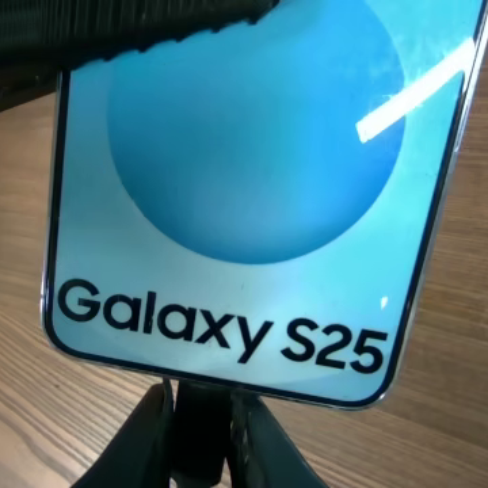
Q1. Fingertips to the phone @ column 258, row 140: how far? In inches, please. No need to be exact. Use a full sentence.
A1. The phone @ column 258, row 140 lies roughly 2 in from the fingertips.

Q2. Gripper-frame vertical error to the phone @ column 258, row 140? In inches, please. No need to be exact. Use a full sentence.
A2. The gripper's vertical error to the phone @ column 258, row 140, expressed in its own frame, is 2 in up.

